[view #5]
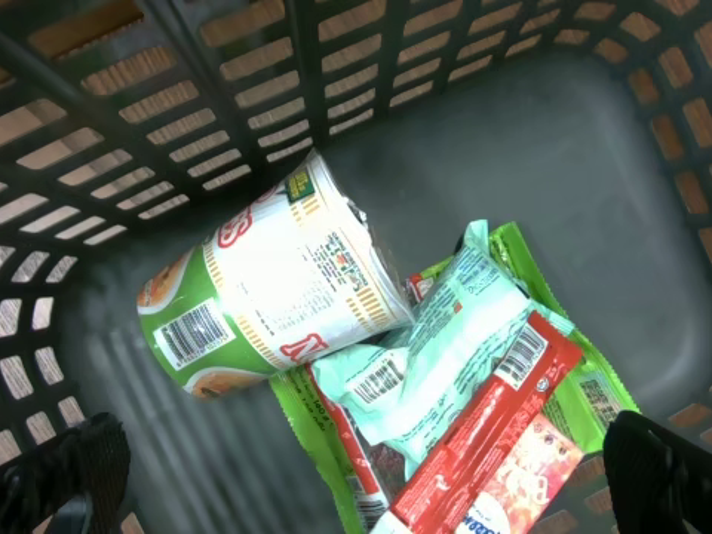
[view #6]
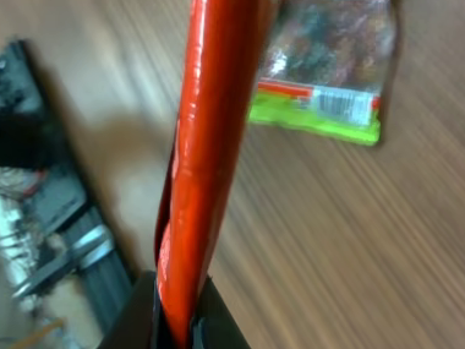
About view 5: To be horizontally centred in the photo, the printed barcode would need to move right.
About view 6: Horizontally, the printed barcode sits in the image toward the right.
